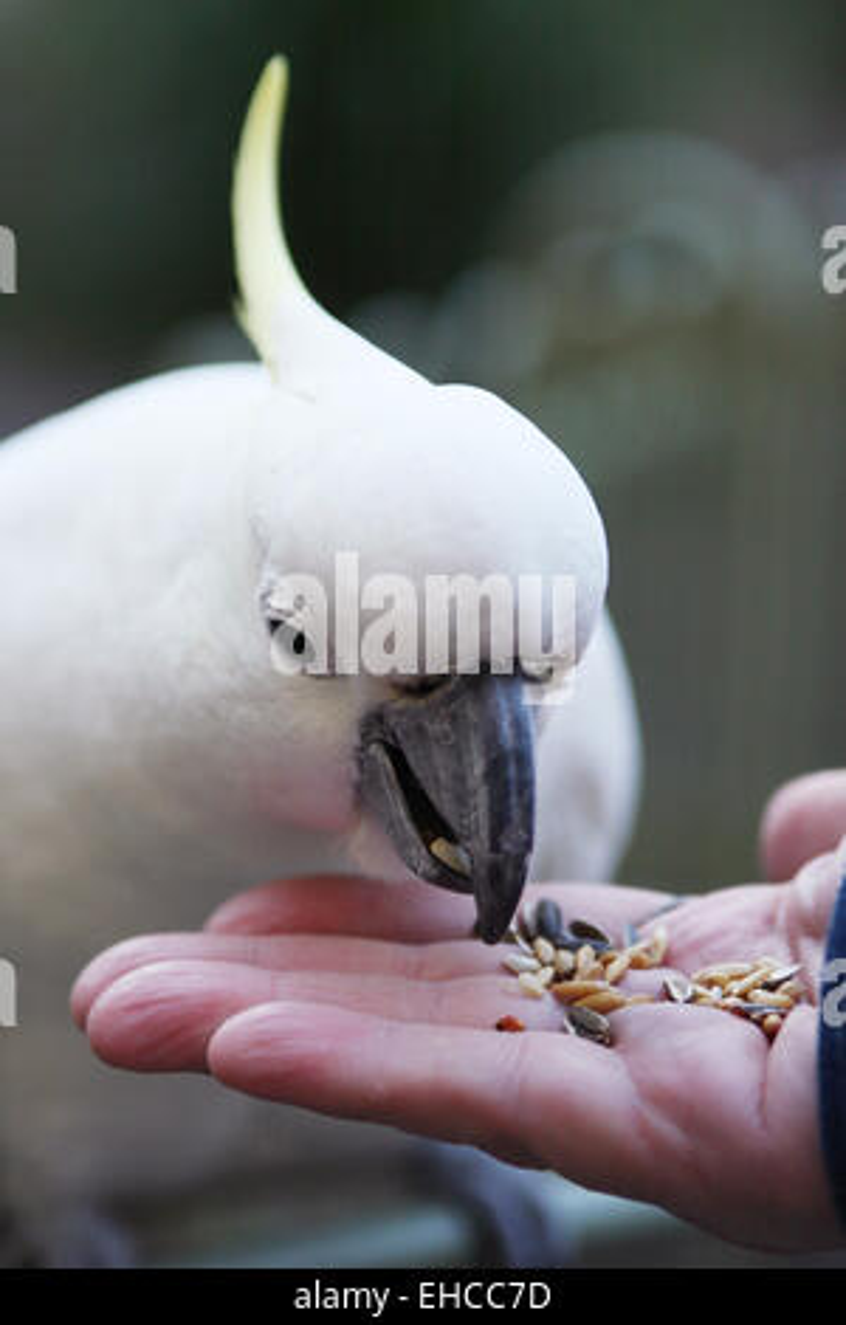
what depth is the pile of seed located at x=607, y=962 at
It's roughly 17.8 in from the lens.
